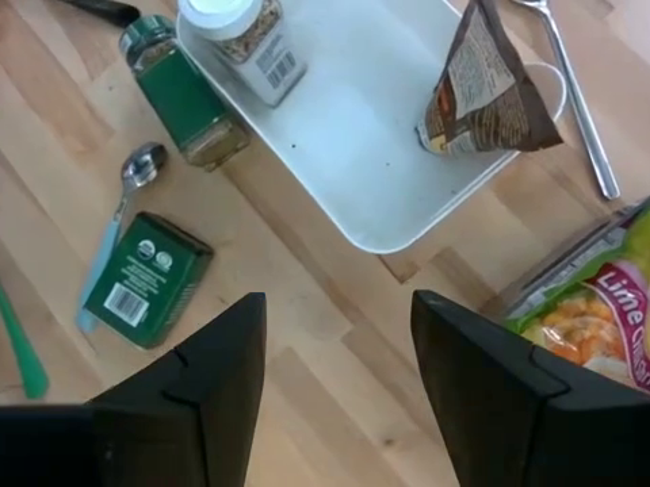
**Question:** Does the camera see point column 526, row 58 from a shorter distance than the packet near column 614, row 305? (Y/N)
**Answer:** N

**Question:** Guess how far point column 473, row 375 is from the lens.
**Answer:** 8.4cm

**Question:** How far is point column 473, row 375 away from the packet near column 614, row 305?
**Answer:** 17.1cm

**Question:** checking depth order, point column 164, row 382 or point column 304, row 323 nearer the camera?
**Answer:** Point column 164, row 382

